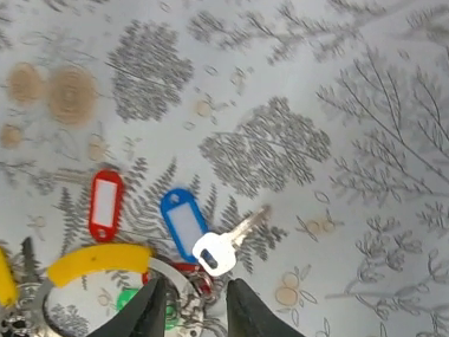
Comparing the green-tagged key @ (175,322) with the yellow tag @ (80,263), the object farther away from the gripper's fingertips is the yellow tag.
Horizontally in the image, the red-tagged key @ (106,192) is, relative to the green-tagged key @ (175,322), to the left.
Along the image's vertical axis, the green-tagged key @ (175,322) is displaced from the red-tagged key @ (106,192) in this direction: down.
